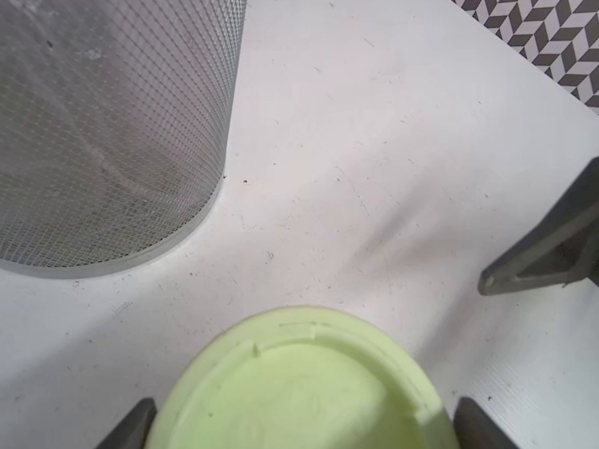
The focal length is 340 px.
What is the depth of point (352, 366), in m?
0.10
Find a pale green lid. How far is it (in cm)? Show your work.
Location: (302, 412)
Endpoints: (163, 405), (441, 405)
Size in pixels = 441 - 163 = 278 px
Real size ≈ 7.5 cm
Depth = focal length · real size / size in pixels = 340 · 7.5 / 278 = 9.2 cm
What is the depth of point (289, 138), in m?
0.31
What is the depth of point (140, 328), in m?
0.20
